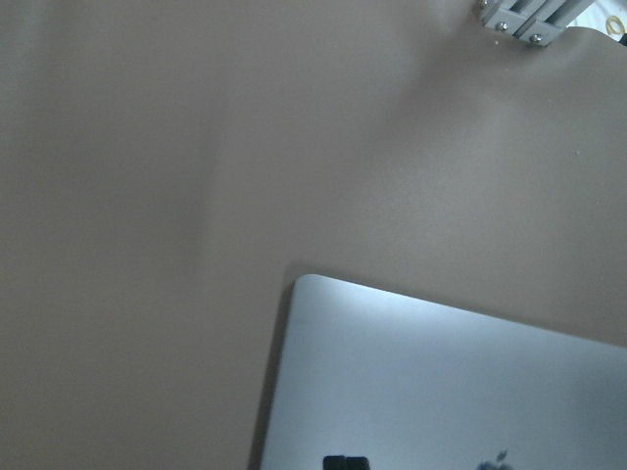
Prompt: Tell me how far into the scene the spot at column 343, row 161 sits, measured from the camera. (Unit: millimeters)
Response: Roughly 375 millimetres

Prompt: the camera and the spot at column 579, row 256 more than 300 millimetres apart?
Response: Yes

Prompt: Depth of the spot at column 547, row 92 from the viewer? (Unit: millimeters)
Response: Roughly 430 millimetres

Prompt: Find which of the spot at column 401, row 75 and the spot at column 506, row 437 lies farther from the camera.
Response: The spot at column 401, row 75

Prompt: Find the distance between the spot at column 259, row 120 and the camera. (Unit: millimeters)
Response: Roughly 367 millimetres

Prompt: Find the depth of the spot at column 308, row 382. (Unit: millimeters)
Response: Roughly 321 millimetres

